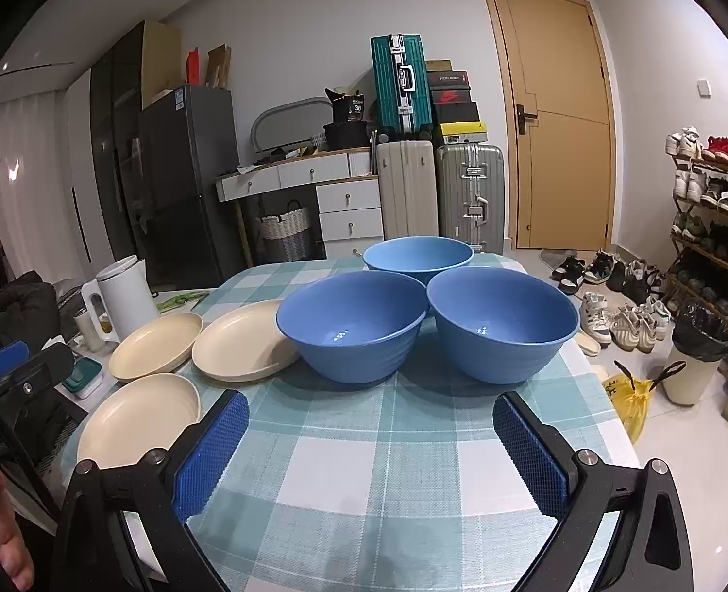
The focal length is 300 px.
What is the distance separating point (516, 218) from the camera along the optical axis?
187.7 centimetres

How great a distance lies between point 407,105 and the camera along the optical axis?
1308mm

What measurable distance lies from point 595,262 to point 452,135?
3.855ft

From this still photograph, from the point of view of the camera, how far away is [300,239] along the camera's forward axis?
1755 mm

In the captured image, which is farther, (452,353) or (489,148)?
(489,148)

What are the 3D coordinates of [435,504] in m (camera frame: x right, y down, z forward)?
(0.055, 0.161, 0.186)

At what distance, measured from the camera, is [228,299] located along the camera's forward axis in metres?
0.593

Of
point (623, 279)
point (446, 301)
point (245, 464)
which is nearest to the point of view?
point (245, 464)

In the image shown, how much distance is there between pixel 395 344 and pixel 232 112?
2309mm

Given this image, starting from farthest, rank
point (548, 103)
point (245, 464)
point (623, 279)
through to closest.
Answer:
point (548, 103)
point (623, 279)
point (245, 464)

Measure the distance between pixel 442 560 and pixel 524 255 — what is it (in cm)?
207.1

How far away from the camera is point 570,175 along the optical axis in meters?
1.654

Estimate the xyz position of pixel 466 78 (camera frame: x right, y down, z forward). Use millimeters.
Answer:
(572, -1252, 1302)

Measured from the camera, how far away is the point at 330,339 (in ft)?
1.243

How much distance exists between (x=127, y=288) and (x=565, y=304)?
2.782ft

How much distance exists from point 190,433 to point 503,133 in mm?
2173

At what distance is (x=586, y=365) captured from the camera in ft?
0.944

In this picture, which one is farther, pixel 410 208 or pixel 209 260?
pixel 209 260

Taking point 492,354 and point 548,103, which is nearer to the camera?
point 492,354

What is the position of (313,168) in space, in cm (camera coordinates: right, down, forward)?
(-27.0, -68.7, 149.0)

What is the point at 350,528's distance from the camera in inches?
6.89

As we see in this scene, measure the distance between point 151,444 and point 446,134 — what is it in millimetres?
1694

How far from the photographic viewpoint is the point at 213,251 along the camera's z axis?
5.776 ft
